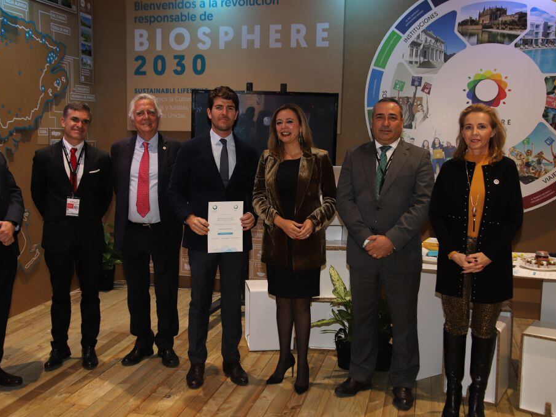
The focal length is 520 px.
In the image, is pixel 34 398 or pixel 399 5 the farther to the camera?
pixel 399 5

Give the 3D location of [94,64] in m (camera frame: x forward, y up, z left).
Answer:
(5.58, 1.55, 1.97)

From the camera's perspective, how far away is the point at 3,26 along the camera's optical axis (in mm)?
4335

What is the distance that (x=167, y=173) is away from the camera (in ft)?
11.0

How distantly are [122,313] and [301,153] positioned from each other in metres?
2.60

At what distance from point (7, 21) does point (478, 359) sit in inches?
173

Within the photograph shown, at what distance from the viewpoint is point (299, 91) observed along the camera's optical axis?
5.08 metres

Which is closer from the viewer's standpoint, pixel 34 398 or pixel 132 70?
pixel 34 398

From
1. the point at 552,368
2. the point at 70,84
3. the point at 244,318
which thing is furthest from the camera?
the point at 70,84

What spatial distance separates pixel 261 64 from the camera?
5.17m

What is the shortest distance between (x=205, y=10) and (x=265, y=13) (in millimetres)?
636

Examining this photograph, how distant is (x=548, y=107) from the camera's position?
14.9ft

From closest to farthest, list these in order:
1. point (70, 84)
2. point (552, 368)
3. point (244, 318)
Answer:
point (552, 368) < point (244, 318) < point (70, 84)

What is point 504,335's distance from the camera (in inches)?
121

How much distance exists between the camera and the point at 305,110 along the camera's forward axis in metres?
4.65

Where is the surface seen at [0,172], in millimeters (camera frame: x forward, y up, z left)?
(3095, 215, 1663)

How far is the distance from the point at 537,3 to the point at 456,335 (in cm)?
319

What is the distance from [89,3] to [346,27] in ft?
8.82

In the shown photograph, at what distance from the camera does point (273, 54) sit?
512 centimetres

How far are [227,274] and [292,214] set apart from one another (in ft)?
1.95

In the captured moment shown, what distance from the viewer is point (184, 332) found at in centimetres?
426

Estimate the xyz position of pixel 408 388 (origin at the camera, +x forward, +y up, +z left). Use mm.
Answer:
(3035, -1040, -754)
